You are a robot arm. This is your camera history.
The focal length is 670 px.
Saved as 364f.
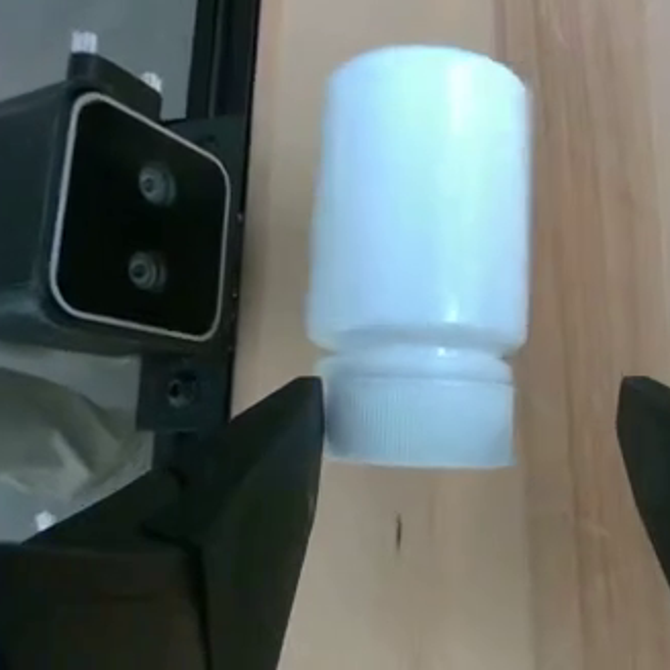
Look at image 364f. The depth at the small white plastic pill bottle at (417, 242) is 4.3 inches.
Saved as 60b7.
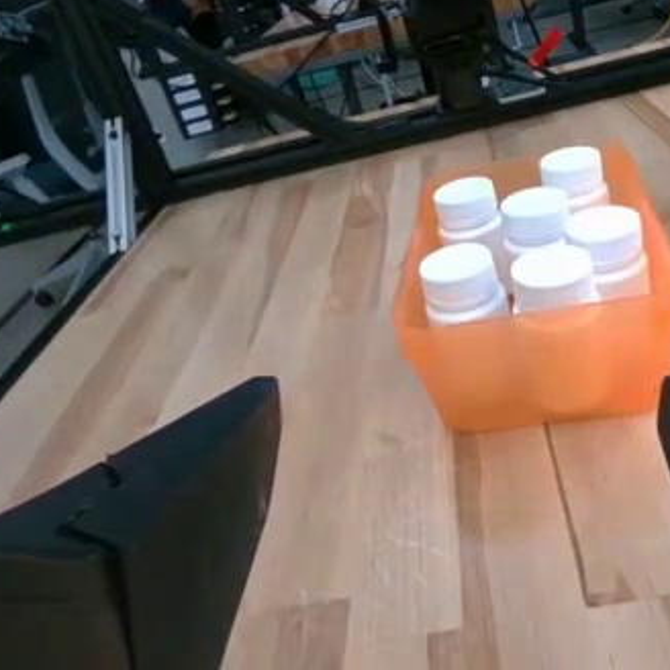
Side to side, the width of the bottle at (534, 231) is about 1.2 inches.
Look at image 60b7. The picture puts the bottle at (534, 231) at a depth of 12.3 inches.
